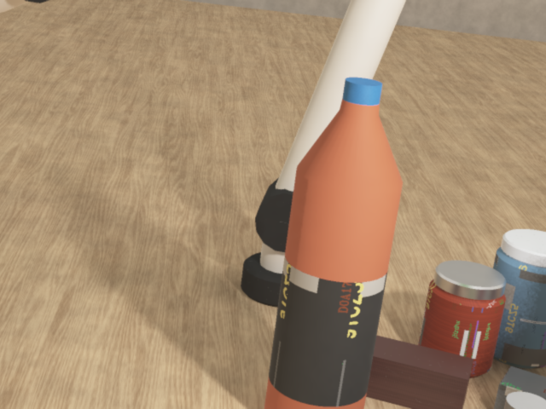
<question>Tell me which of the block at (x=418, y=376) and the bottle at (x=336, y=260) is more distant from the lens. Tell me briefly.</question>
<answer>The block is more distant.</answer>
<question>I'd like the distance from the camera to the jar at (x=534, y=296). Tell me briefly.</question>
<answer>Looks like 100.7 centimetres.</answer>
<question>Tell me how far into the scene point (x=328, y=310) sits, measured from the camera. Tell me briefly.</question>
<answer>Its depth is about 80.6 centimetres.</answer>
<question>Does point (x=281, y=205) fall at a range of less than 200 centimetres from the camera? True or false?</question>
<answer>True</answer>
<question>How much distance separates the camera from point (x=43, y=31)? Tell me briefly.</question>
<answer>Point (x=43, y=31) sits about 252.6 centimetres away.</answer>
